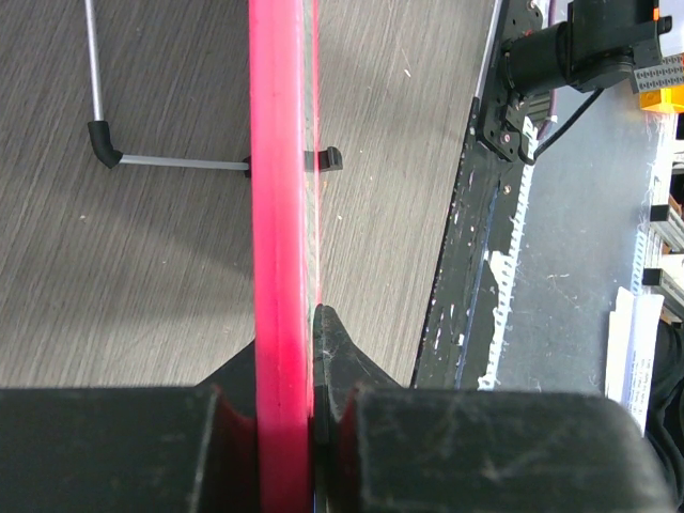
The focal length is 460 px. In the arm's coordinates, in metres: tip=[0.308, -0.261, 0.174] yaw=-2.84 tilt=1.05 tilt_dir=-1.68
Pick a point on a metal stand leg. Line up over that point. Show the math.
Metal stand leg: at (111, 157)
Going straight down, the gripper lands at: (152, 298)
Error right in the image ≈ -0.027 m
Error up in the image ≈ 0.082 m
Image right, in the arm's axes = (cos(yaw), sin(yaw)) = (cos(-2.84), sin(-2.84)) = (-0.955, -0.297)
Image up, in the arm's axes = (-sin(yaw), cos(yaw)) = (0.297, -0.955)
Move = error right × image right + error up × image up = -0.027 × (-0.955, -0.297) + 0.082 × (0.297, -0.955) = (0.050, -0.070) m
Target = tip + move = (0.308, -0.261) + (0.050, -0.070) = (0.358, -0.331) m
Length of the move = √(0.050² + (-0.070)²) = 0.086 m
Already lined up (within 0.02 m)? 0.086 ≥ 0.02, so no
